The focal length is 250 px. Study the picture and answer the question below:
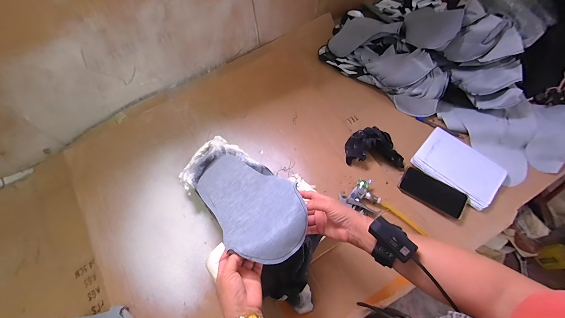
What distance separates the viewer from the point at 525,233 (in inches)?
40.48

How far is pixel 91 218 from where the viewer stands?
0.66 m

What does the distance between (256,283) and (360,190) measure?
332mm

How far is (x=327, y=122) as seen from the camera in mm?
748

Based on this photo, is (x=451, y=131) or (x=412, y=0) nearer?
(x=451, y=131)

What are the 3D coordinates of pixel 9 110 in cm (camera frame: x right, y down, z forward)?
(-66.0, -11.6, 61.2)

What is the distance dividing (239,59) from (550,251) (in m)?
1.61

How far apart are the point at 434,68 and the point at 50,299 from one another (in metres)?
1.21

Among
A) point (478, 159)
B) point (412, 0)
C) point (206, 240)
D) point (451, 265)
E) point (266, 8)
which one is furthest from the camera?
point (412, 0)

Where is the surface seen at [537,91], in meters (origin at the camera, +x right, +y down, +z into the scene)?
(0.778, -0.206, 0.772)

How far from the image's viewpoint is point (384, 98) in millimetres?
783

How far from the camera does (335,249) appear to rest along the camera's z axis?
1.961 feet

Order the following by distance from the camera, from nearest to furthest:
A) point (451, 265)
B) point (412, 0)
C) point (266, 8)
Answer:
point (451, 265) → point (266, 8) → point (412, 0)

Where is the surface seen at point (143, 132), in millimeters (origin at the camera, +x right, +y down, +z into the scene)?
(-401, -78, 731)

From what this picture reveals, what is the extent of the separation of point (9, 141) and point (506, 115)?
1358 mm

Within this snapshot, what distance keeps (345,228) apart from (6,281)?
879mm

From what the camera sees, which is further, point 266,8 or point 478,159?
point 266,8

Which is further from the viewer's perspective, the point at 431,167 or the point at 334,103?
the point at 334,103

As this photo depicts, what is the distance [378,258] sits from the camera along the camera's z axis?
434 millimetres

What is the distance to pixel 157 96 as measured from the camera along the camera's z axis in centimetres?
80.1

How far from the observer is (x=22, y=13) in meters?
0.50

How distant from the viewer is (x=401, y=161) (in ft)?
2.25

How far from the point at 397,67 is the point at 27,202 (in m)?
1.17
